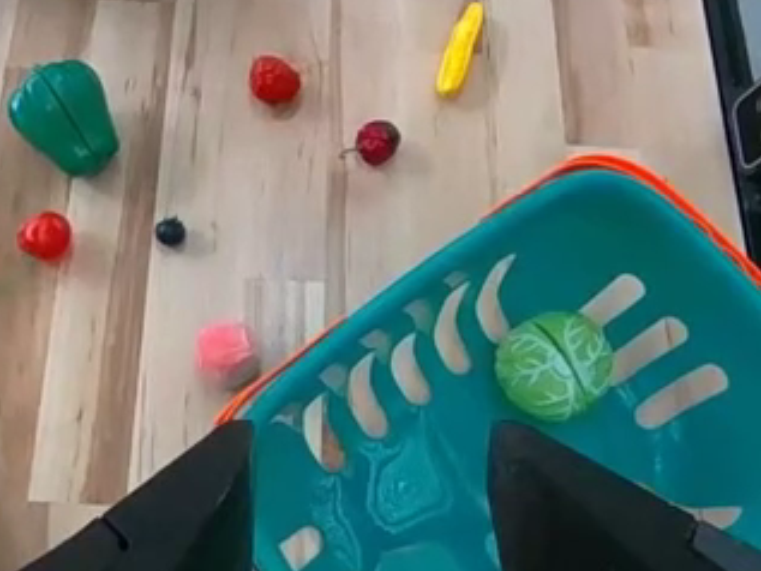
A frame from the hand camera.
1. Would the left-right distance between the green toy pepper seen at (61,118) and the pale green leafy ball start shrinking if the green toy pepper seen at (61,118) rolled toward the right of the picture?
yes
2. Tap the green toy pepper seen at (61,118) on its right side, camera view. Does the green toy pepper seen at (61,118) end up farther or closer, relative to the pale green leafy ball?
farther
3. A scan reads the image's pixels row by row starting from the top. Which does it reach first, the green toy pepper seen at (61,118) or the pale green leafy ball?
the green toy pepper
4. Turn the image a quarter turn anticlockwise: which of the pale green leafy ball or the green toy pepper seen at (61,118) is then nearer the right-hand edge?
the pale green leafy ball
